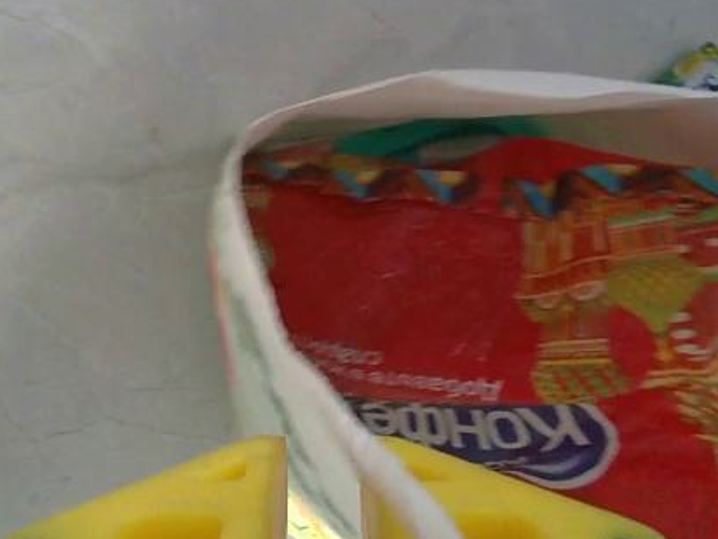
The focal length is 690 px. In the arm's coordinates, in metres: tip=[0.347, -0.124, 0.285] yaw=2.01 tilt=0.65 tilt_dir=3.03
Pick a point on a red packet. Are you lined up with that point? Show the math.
Red packet: at (469, 316)
Spot straight below the gripper: (124, 329)
Error right in the image ≈ 0.074 m
Error up in the image ≈ 0.014 m
Image right, in the arm's axes = (cos(yaw), sin(yaw)) = (cos(2.01), sin(2.01)) = (-0.425, 0.905)
Image up, in the arm's axes = (-sin(yaw), cos(yaw)) = (-0.905, -0.425)
Move = error right · image right + error up · image up = 0.074 · (-0.425, 0.905) + 0.014 · (-0.905, -0.425) = (-0.044, 0.061) m
New position = tip + move = (0.347, -0.124) + (-0.044, 0.061) = (0.303, -0.063) m
Length of the move = √((-0.044)² + 0.061²) = 0.075 m
Lined up (within 0.02 m)? 0.075 ≥ 0.02, so no
